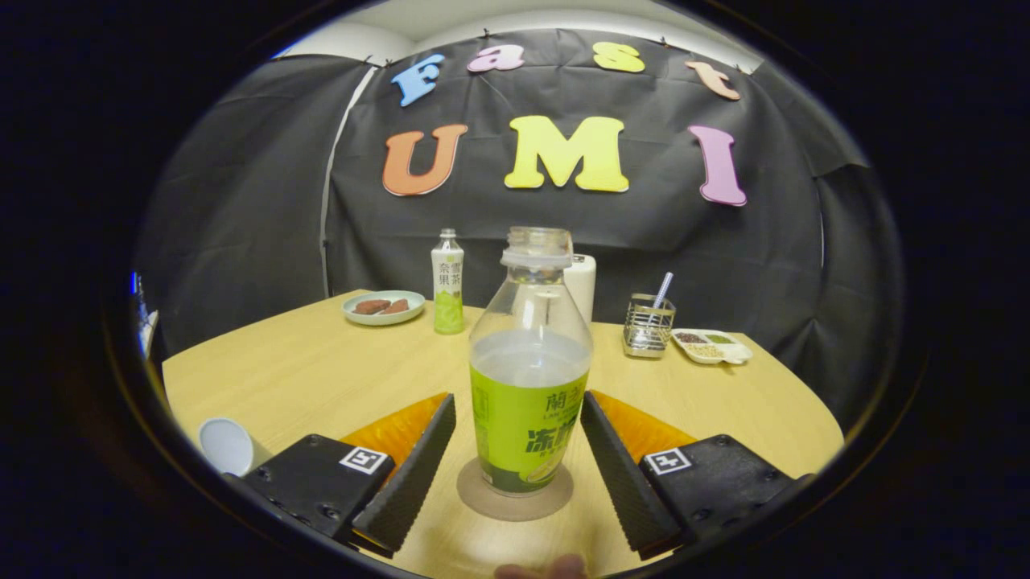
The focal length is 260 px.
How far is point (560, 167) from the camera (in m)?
0.596
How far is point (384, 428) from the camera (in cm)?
9.3
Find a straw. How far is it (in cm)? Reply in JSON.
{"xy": [663, 289], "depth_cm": 46.7}
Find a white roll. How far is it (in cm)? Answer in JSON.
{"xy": [580, 285], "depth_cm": 39.6}
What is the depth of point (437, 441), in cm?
10.2
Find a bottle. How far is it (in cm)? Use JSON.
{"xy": [529, 379], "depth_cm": 11.0}
